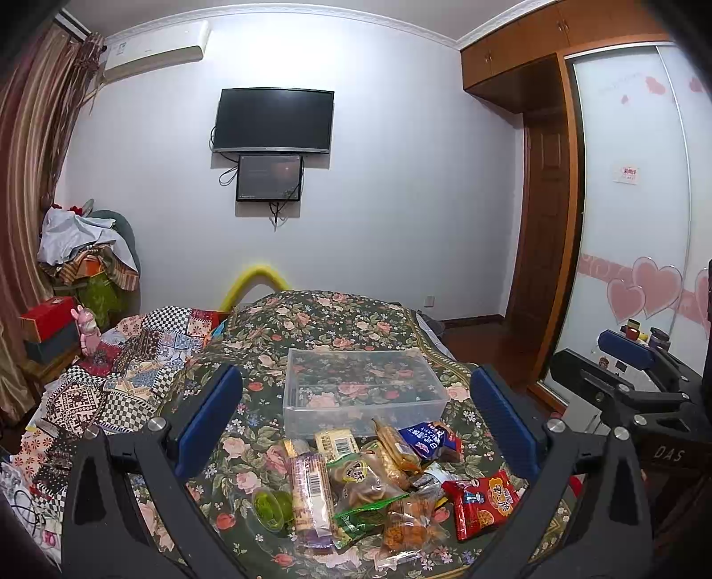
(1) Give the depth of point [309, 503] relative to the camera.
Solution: 221mm
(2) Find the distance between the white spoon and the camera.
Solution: no white spoon in this image
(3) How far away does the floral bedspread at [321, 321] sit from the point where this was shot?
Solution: 871mm
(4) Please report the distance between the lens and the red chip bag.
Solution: 231mm
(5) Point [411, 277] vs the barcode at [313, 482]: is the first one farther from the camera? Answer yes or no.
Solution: yes
